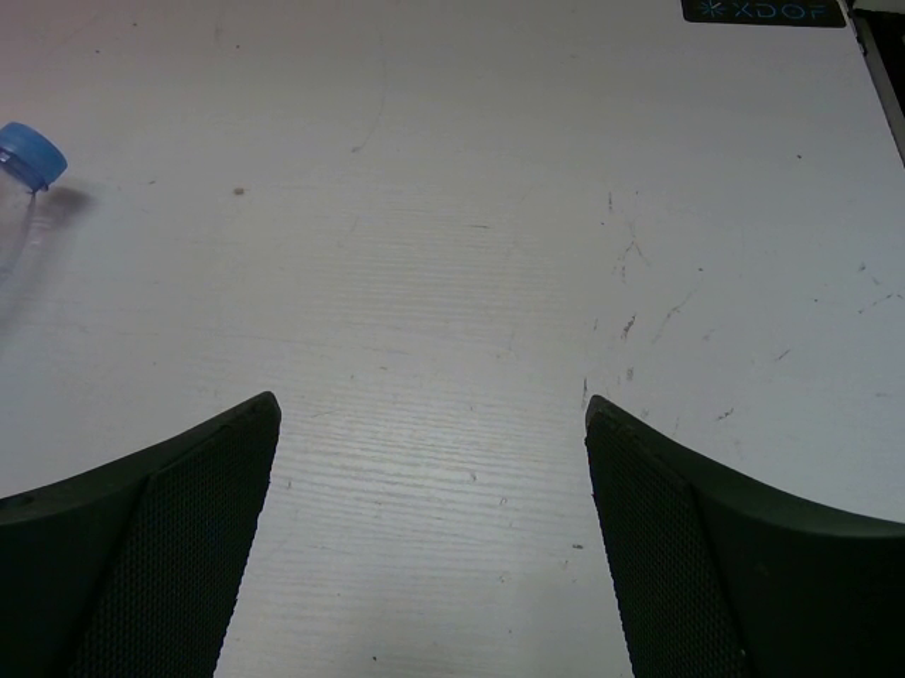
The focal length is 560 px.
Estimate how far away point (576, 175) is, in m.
0.32
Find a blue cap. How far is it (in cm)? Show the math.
Position in the image: (36, 163)
Opposite edges: (13, 173), (43, 136)
Apparent size = sqrt((43 - 13)^2 + (173 - 136)^2) = 48 px
Real size ≈ 2.5 cm
Depth = focal length * real size / apparent size = 560 * 2.5 / 48 = 29.2 cm
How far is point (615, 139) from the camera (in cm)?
33.6
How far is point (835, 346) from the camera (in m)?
0.27
